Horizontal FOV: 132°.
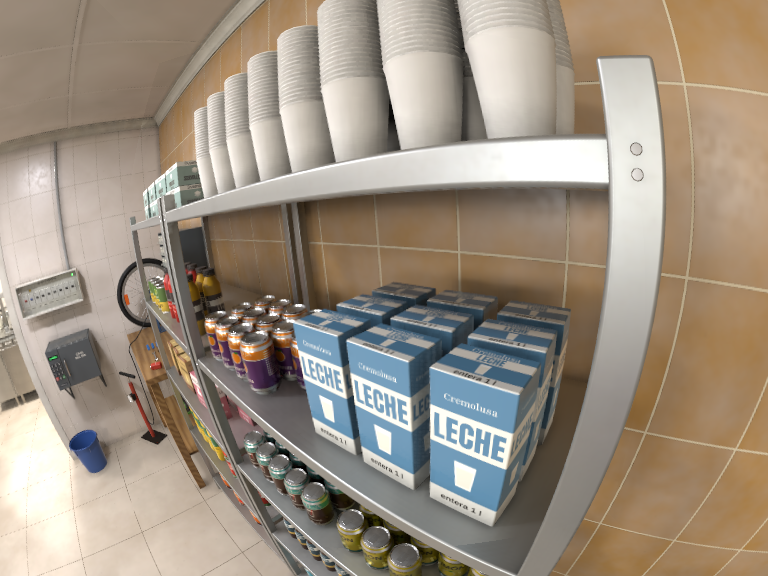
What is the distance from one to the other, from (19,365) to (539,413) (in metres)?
5.001

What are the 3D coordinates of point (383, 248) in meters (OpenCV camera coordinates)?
(-0.001, -0.095, 0.798)

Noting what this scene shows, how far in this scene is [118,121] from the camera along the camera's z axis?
173.0cm

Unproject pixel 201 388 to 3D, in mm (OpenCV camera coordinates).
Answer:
(-525, 289, 829)

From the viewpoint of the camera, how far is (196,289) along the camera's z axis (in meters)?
0.882

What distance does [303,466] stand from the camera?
778mm

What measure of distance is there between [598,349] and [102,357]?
2983mm

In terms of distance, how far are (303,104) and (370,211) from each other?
0.432 metres

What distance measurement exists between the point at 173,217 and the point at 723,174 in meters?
1.017

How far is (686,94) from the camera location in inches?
11.65

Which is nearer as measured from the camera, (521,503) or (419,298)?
(521,503)

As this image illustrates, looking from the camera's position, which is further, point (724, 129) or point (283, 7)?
point (283, 7)

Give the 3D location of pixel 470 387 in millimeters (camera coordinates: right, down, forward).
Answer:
(75, 86, 273)

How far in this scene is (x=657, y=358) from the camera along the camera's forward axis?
1.429 feet

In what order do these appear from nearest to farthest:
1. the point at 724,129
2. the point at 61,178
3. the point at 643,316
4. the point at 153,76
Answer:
1. the point at 643,316
2. the point at 724,129
3. the point at 153,76
4. the point at 61,178

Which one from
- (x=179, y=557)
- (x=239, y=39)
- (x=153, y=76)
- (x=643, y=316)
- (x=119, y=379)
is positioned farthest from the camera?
(x=119, y=379)

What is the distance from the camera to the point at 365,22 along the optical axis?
286 mm

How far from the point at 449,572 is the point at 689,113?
91.1 cm

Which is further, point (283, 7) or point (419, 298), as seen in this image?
point (283, 7)

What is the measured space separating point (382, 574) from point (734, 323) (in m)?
0.824

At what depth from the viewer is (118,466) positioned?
1.730 metres

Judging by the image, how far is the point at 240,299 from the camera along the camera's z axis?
4.136 ft

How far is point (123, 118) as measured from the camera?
1.727 meters
